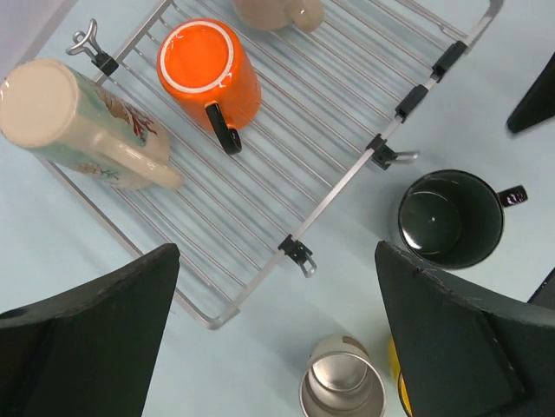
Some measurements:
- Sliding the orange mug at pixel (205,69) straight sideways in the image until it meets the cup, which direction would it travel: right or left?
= left
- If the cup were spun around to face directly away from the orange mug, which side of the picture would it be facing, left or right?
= left
